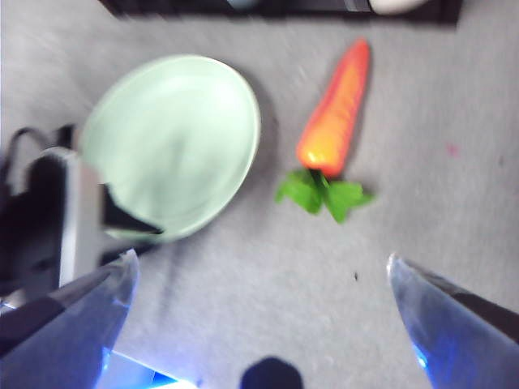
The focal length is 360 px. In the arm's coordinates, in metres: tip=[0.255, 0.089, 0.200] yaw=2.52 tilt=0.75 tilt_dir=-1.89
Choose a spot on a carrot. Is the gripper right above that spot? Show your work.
Carrot: at (336, 106)
Spot straight below the gripper: (323, 296)
Gap right in the image ~ 0.022 m
Gap up in the image ~ 0.153 m
Image right, in the arm's axes = (cos(yaw), sin(yaw)) = (cos(2.52), sin(2.52)) = (-0.813, 0.582)
Image up, in the arm's axes = (-sin(yaw), cos(yaw)) = (-0.582, -0.813)
Move = gap right * image right + gap up * image up = 0.022 * (-0.813, 0.582) + 0.153 * (-0.582, -0.813) = (-0.107, -0.112) m
Target = tip + move = (0.255, 0.089) + (-0.107, -0.112) = (0.148, -0.023) m
Length of the move = sqrt((-0.107)**2 + (-0.112)**2) = 0.155 m
Lined up (within 0.02 m)? 0.155 >= 0.02, so no
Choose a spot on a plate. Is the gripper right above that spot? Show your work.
Plate: at (175, 138)
Spot straight below the gripper: (323, 296)
Gap right in the image ~ -0.148 m
Gap up in the image ~ 0.161 m
Image right, in the arm's axes = (cos(yaw), sin(yaw)) = (cos(2.52), sin(2.52)) = (-0.813, 0.582)
Image up, in the arm's axes = (-sin(yaw), cos(yaw)) = (-0.582, -0.813)
Move = gap right * image right + gap up * image up = -0.148 * (-0.813, 0.582) + 0.161 * (-0.582, -0.813) = (0.027, -0.217) m
Target = tip + move = (0.255, 0.089) + (0.027, -0.217) = (0.282, -0.128) m
Length of the move = sqrt(0.027**2 + (-0.217)**2) = 0.219 m
Lined up (within 0.02 m)? 0.219 >= 0.02, so no
